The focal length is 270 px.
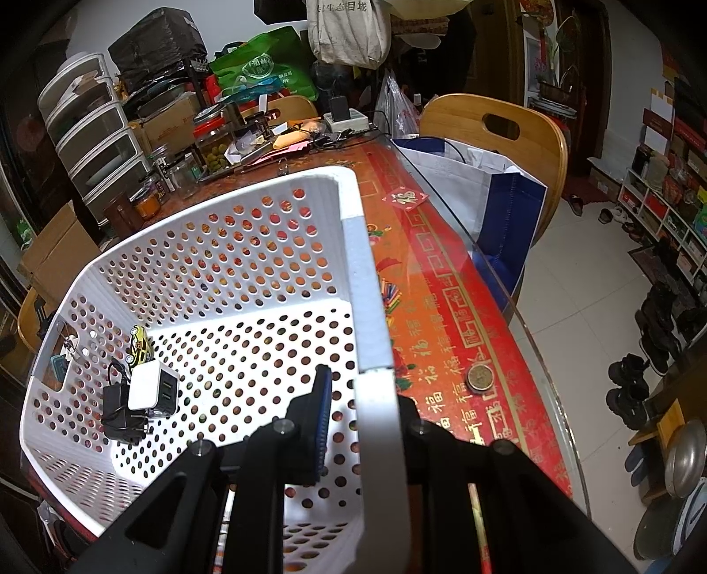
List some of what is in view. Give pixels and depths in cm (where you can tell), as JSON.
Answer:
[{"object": "small yellow toy car", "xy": [140, 345], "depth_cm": 23.3}, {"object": "blue-white bag", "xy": [482, 190], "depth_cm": 41.7}, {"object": "white perforated basket", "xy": [354, 247], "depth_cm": 10.4}, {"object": "wooden chair", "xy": [499, 133]}, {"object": "coin", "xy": [480, 378], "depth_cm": 18.3}, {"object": "white charger block", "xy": [153, 387], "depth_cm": 18.6}]

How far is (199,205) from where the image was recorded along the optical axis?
177mm

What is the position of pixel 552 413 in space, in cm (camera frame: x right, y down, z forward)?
(15.7, 8.6, 15.5)

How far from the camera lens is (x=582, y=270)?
1120 mm

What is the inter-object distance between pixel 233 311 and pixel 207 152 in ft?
1.810

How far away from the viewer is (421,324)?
22.9cm

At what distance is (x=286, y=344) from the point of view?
8.91 inches

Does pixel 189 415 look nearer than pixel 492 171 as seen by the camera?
Yes

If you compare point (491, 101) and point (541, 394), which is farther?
point (491, 101)

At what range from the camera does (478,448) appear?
0.224ft

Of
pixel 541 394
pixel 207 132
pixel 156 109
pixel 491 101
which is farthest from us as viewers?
pixel 156 109

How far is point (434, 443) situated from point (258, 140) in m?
0.721

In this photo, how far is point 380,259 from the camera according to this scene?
11.38 inches

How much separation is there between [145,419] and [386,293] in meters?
0.273

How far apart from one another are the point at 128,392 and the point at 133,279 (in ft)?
0.378

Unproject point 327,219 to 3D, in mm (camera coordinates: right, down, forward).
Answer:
(-17, -60, 188)

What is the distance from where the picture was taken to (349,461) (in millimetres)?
159

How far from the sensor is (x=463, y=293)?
0.242 m
